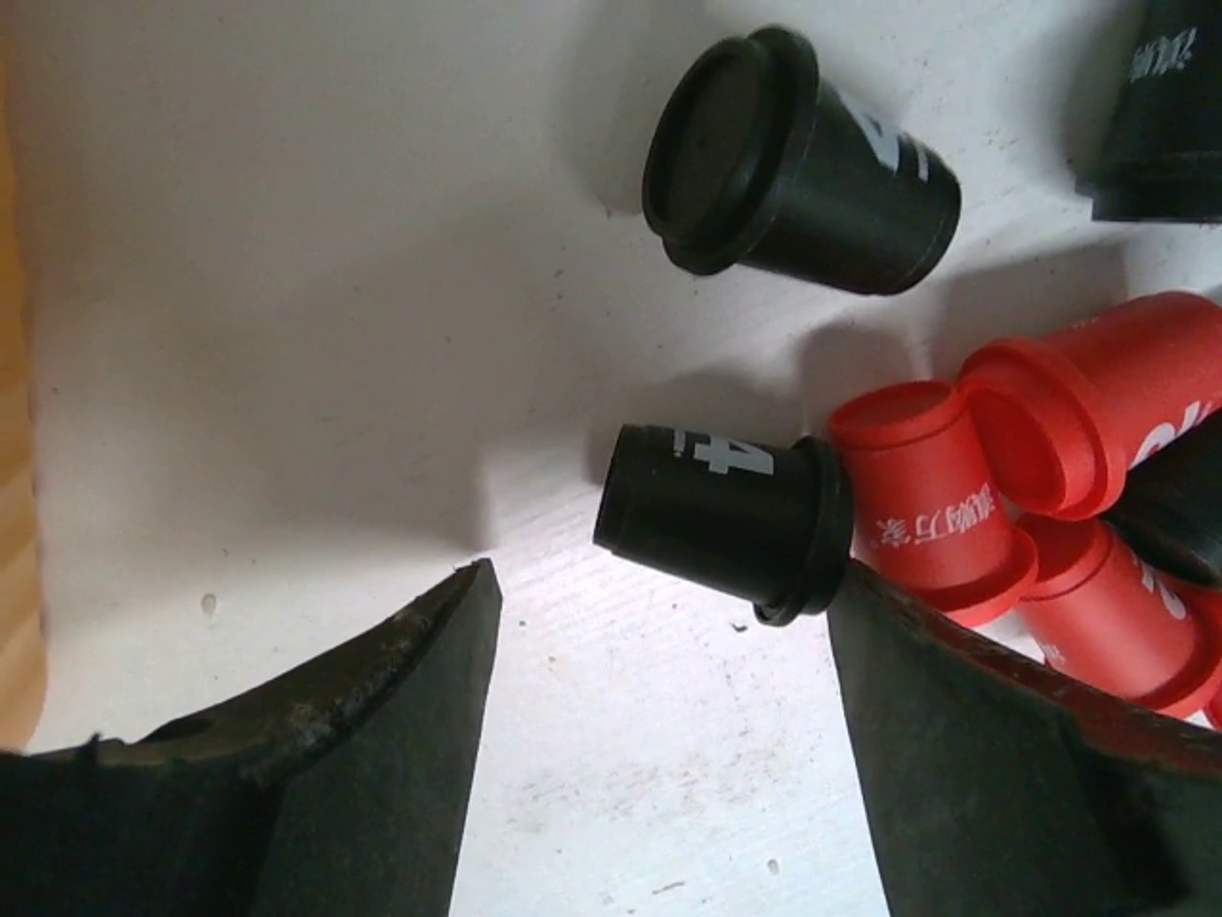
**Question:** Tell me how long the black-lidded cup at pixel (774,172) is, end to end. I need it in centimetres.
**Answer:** Maybe 4.8 centimeters.

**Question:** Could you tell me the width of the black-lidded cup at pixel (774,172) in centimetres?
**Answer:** I'd say 3.0 centimeters.

